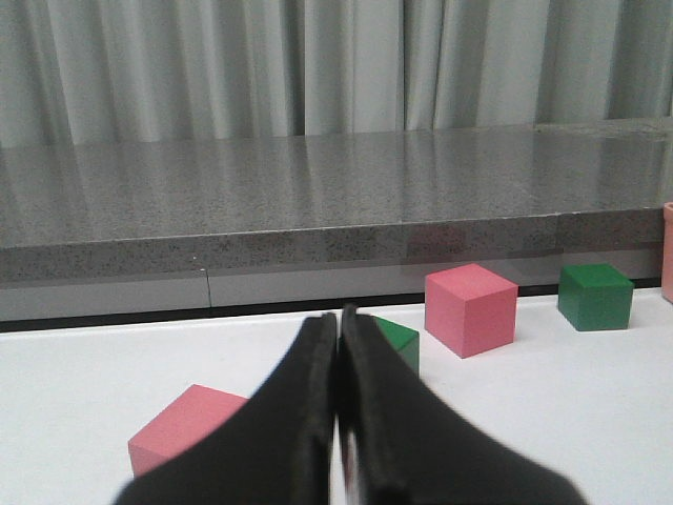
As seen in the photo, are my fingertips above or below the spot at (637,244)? Below.
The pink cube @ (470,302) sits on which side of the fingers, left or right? Right.
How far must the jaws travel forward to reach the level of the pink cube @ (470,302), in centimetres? About 30.8 centimetres.
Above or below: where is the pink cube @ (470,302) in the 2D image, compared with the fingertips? Above.
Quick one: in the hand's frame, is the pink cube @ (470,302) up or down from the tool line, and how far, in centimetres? 14.7 centimetres down.
